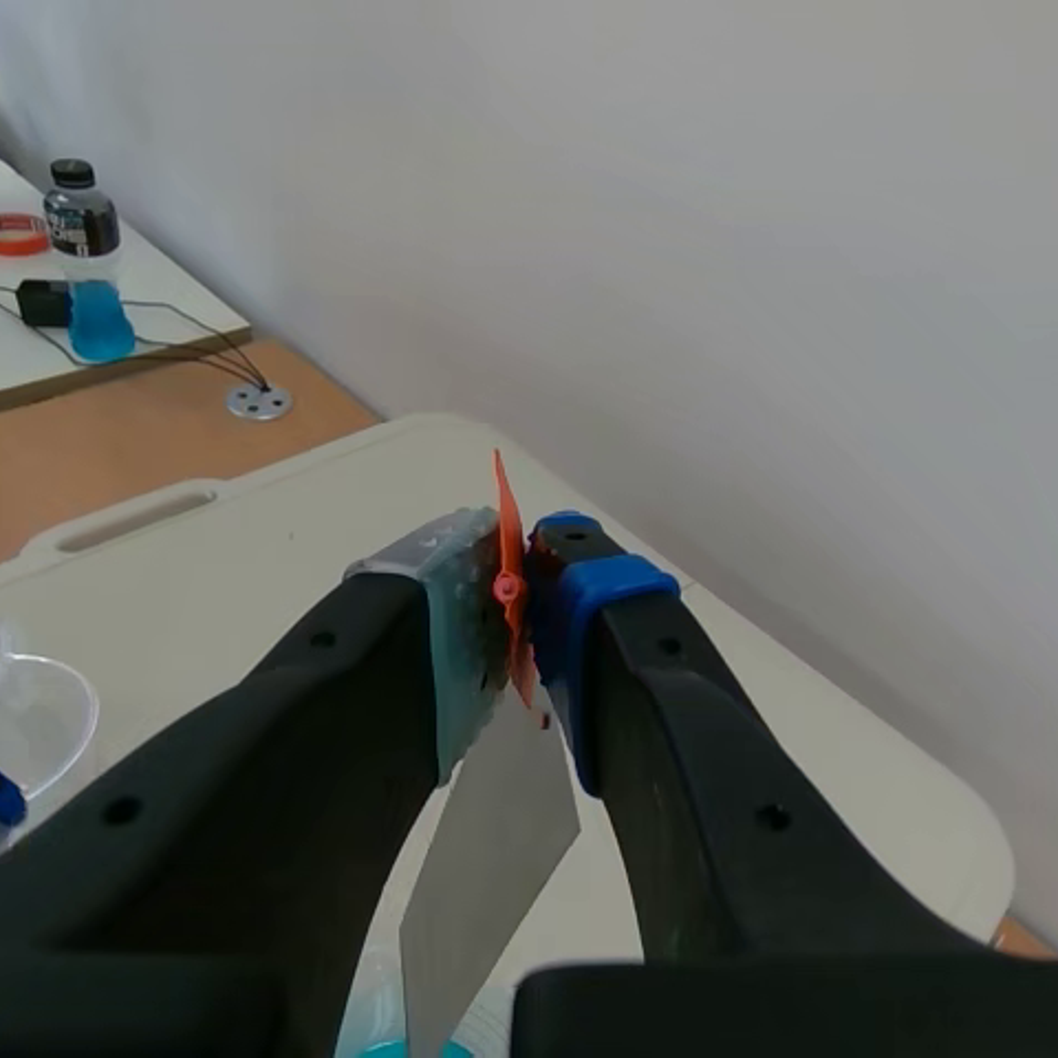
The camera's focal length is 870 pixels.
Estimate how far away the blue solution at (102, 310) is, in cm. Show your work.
Physical size ≈ 9.4 cm
Endpoints: (102, 281), (102, 362)
Size in pixels = 362 - 281 = 81 px
Depth = focal length × physical size / size in pixels = 870 × 9.4 / 81 = 101.0 cm
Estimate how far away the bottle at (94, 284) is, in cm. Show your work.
Physical size ≈ 22.5 cm
Endpoints: (70, 160), (110, 361)
Size in pixels = √((110 - 70)² + (361 - 160)²) = 205 px
Depth = focal length × physical size / size in pixels = 870 × 22.5 / 205 = 95.5 cm
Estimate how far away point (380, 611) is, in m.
0.096
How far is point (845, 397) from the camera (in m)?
0.650
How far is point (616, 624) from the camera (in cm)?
9.6
